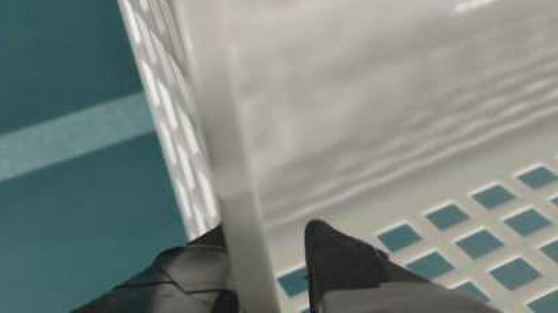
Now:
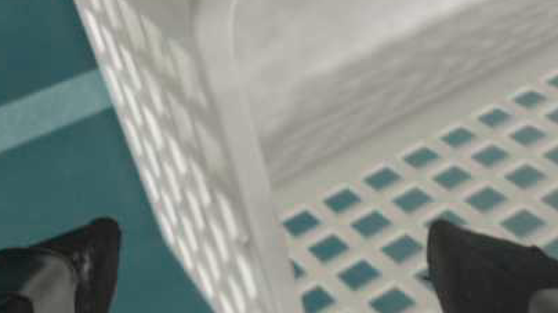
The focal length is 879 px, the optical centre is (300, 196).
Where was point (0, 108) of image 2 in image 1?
[30, 128]
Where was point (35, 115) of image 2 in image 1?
[66, 137]
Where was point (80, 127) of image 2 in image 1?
[113, 152]
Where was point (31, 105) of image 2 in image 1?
[62, 126]
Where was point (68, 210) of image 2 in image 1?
[95, 235]
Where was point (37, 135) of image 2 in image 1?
[67, 158]
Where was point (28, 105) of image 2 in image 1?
[59, 126]
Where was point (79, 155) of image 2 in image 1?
[110, 180]
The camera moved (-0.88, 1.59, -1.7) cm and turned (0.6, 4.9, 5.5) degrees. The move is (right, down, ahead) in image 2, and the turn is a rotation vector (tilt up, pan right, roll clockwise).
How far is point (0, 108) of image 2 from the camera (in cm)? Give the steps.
In image 1: (30, 128)
Lens distortion: small
With the camera's turn undone = (30, 128) rotated by (-0.6, -4.9, -5.5) degrees = (-59, 166)
Parallax in x = -59 - 0 = -59 px
Pixels from centre = -59 - 300 = -359 px
Depth = (focal length * move right - pixels from centre * move ahead) / parallax = (879 * (-0.88) - (-359) * (-1.7)) / (-59) = (-773.52 - 610.3) / (-59) = -1383.82 / (-59) = 23.5 cm
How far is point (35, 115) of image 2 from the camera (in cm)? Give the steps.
In image 1: (66, 137)
Lens distortion: small
With the camera's turn undone = (66, 137) rotated by (-0.6, -4.9, -5.5) degrees = (-21, 172)
Parallax in y = 172 - 115 = 57 px
Pixels from centre = 172 - 196 = -24 px
Depth = (focal length * move down - pixels from centre * move ahead) / parallax = (879 * 1.59 - (-24) * (-1.7)) / 57 = (1397.61 - 40.8) / 57 = 1356.81 / 57 = 23.8 cm
